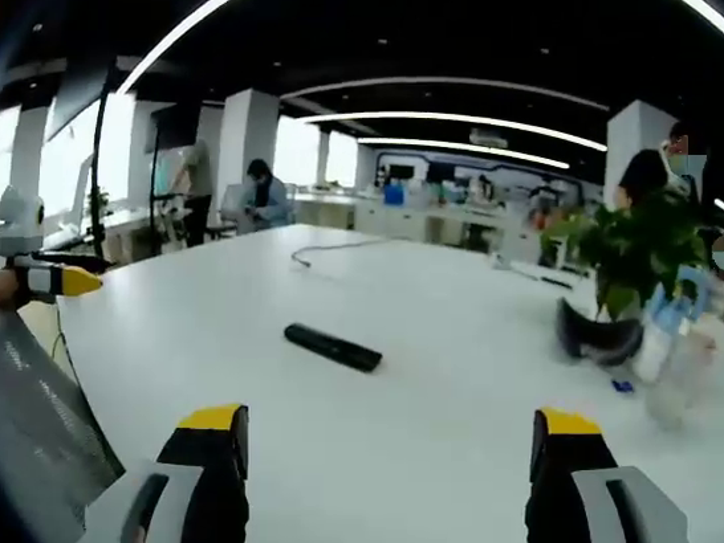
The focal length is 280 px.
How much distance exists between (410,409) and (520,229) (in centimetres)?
259.4

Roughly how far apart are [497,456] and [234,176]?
14.952ft

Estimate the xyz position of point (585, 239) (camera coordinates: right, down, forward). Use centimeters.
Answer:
(42.8, -6.6, 41.4)

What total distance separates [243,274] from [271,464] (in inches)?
20.53

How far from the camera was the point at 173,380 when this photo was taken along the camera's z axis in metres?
0.272

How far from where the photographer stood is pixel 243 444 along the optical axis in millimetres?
86

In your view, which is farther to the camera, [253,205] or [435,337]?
[253,205]

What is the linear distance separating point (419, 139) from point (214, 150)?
4253mm

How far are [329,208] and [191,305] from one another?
353.1 centimetres

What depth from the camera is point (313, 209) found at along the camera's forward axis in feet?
12.032

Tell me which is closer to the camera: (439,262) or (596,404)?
(596,404)

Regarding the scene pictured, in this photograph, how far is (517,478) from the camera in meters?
0.175

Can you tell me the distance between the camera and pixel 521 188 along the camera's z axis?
5.191 meters

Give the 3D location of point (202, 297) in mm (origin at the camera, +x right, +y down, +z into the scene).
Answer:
(-327, 50, 505)

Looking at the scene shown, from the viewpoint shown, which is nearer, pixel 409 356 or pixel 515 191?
pixel 409 356

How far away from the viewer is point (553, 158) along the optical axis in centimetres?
476.3

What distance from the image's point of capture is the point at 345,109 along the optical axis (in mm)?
5018

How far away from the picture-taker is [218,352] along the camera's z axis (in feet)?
1.130

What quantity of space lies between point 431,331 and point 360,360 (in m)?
0.157

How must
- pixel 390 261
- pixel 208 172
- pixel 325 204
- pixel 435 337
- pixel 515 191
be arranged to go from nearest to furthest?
pixel 435 337 < pixel 390 261 < pixel 208 172 < pixel 325 204 < pixel 515 191

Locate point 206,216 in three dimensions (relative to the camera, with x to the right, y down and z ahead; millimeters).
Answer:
(-1583, -556, 2496)

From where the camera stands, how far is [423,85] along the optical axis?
11.374 feet

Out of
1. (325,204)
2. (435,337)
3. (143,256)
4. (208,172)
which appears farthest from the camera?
(325,204)
